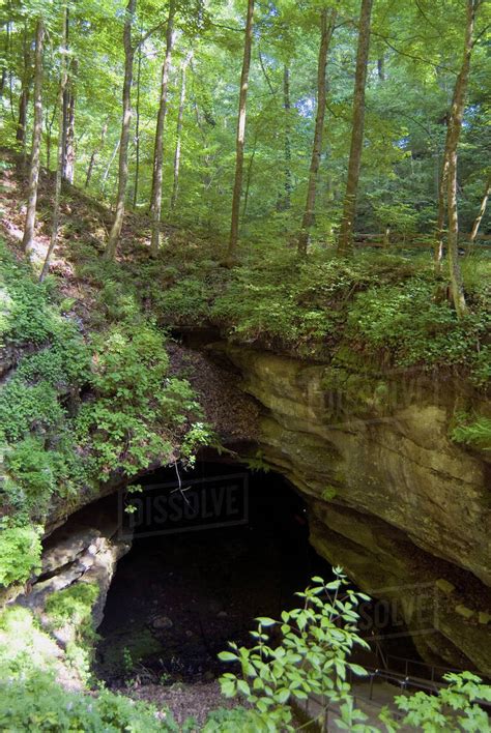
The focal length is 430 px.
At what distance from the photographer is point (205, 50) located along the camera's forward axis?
19.8m

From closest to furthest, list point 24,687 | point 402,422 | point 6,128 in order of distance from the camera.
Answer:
point 24,687
point 402,422
point 6,128

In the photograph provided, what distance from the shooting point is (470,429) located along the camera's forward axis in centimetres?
607

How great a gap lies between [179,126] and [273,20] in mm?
6250

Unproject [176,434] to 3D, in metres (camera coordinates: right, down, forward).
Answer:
(-1.53, 1.51, 9.47)

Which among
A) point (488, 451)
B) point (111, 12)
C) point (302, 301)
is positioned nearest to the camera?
point (488, 451)

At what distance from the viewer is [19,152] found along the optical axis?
13.9 metres

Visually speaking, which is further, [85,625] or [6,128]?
[6,128]

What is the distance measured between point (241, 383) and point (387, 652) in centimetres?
710

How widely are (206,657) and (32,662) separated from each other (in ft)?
18.0

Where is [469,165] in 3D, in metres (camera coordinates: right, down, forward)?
(7.11, -6.39, 13.52)

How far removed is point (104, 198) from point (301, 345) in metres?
11.2

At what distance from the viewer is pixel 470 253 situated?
32.1ft

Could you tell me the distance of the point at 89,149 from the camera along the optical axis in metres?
22.8

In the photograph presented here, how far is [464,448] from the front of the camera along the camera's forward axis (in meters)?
6.89

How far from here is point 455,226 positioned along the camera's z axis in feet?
23.3

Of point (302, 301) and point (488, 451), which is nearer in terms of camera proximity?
point (488, 451)

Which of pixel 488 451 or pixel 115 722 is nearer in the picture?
pixel 115 722

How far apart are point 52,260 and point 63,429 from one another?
4722mm

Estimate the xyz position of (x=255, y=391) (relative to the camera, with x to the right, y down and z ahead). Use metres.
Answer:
(0.25, 0.63, 10.64)

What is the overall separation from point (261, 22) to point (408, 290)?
9.36m

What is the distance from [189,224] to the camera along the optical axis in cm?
1549

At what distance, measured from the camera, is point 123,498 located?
10.1 meters
